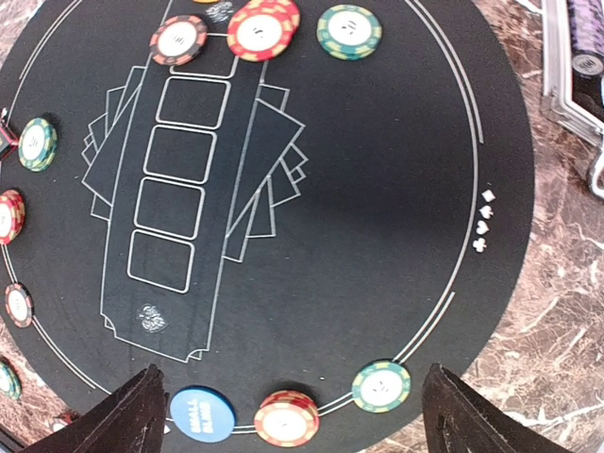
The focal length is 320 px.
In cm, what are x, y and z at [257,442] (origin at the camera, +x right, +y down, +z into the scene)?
(-2.7, 15.8, 20.1)

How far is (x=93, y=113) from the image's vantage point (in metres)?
0.198

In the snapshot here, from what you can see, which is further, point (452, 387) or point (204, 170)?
point (204, 170)

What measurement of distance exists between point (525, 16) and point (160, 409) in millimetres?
342

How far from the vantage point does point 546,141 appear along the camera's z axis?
183 millimetres

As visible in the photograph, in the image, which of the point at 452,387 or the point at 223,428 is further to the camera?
the point at 223,428

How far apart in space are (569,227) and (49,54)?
451 mm

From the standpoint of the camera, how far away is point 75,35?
0.645ft

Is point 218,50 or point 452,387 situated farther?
point 218,50

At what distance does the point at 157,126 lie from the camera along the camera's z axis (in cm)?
19.6

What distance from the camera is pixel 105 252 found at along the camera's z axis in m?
0.201

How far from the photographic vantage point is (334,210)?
0.192 m

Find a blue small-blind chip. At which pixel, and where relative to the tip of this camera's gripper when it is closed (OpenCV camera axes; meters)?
[203, 415], offset (-0.065, 0.083, 0.105)

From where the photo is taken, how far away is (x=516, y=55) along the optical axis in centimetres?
18.1

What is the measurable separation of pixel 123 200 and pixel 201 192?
59mm

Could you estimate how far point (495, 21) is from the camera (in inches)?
7.12

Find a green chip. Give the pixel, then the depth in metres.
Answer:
(382, 385), 0.192 metres

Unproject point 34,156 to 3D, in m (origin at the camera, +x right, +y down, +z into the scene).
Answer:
(-0.201, -0.055, 0.192)

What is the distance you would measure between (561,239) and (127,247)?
31.4 centimetres
